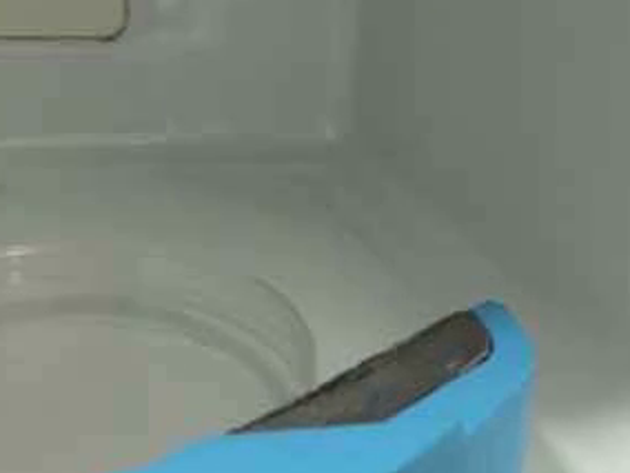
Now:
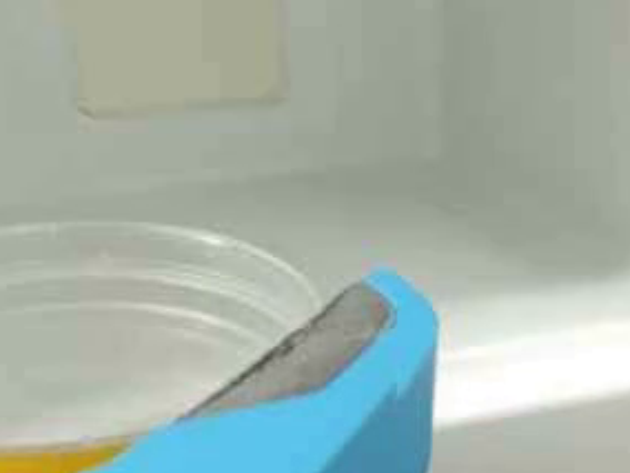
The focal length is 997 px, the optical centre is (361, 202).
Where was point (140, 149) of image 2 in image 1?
out of view
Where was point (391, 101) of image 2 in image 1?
[281, 59]
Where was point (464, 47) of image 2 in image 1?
out of view
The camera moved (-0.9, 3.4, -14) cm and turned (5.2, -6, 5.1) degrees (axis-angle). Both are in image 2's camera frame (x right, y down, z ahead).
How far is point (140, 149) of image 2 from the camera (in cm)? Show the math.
In image 1: out of view, so can't triangulate
Estimated depth ≈ 48.8 cm
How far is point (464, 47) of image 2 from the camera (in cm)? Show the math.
In image 1: out of view, so can't triangulate
Estimated depth ≈ 46.8 cm
